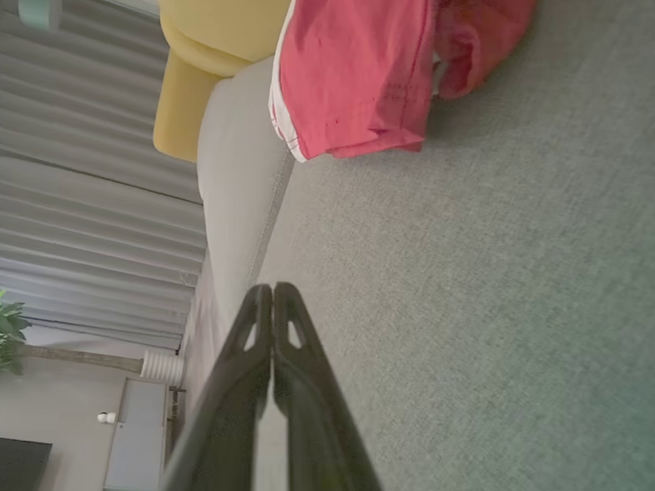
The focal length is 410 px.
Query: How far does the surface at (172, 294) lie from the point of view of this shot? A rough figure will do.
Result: 4.1 m
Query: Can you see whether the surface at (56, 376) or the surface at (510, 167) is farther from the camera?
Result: the surface at (56, 376)
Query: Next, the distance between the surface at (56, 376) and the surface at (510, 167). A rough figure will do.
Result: 4.0 m
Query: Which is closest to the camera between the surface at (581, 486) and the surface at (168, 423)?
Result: the surface at (581, 486)
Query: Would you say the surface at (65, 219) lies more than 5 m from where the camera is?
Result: no
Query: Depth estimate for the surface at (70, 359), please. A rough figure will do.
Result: 3.4 m
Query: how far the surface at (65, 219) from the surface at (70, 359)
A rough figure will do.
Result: 1.3 m
